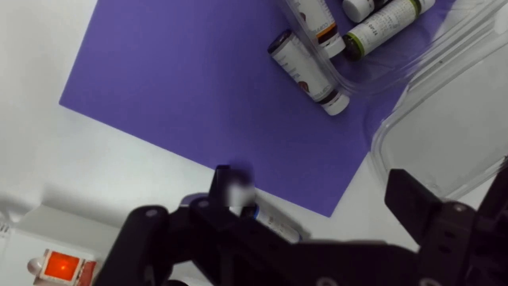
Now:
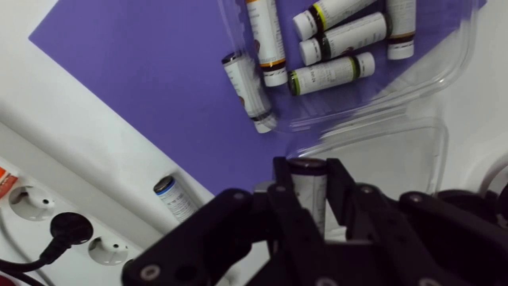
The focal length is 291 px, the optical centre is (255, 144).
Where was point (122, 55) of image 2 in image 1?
[162, 87]
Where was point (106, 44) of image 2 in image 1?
[141, 81]
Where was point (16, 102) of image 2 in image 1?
[66, 181]
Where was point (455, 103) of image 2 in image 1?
out of view
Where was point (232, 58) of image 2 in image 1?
[282, 41]
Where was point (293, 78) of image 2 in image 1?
[351, 39]
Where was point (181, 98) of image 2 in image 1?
[236, 111]
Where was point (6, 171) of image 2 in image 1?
[80, 259]
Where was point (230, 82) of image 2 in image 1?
[283, 71]
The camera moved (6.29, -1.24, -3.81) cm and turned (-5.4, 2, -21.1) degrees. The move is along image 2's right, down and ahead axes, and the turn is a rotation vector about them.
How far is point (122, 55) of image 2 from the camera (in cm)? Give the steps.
Match in image 1: (162, 87)
Lens distortion: small
Corrected for the turn = (162, 87) rotated by (5.4, -2, 21.1) degrees = (181, 25)
Shift in x = 181 - 122 = 59 px
Pixels from centre = 181 - 255 = -74 px
Depth = (focal length * move right - pixels from centre * move ahead) / shift = (291 * 6.29 - (-74) * (-3.81)) / 59 = (1830.39 - 281.94) / 59 = 1548.45 / 59 = 26.2 cm
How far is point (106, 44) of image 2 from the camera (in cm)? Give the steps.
Match in image 1: (141, 81)
Lens distortion: small
Corrected for the turn = (141, 81) rotated by (5.4, -2, 21.1) degrees = (162, 10)
Shift in x = 162 - 106 = 56 px
Pixels from centre = 162 - 255 = -93 px
Depth = (focal length * move right - pixels from centre * move ahead) / shift = (291 * 6.29 - (-93) * (-3.81)) / 56 = (1830.39 - 354.33) / 56 = 1476.06 / 56 = 26.4 cm
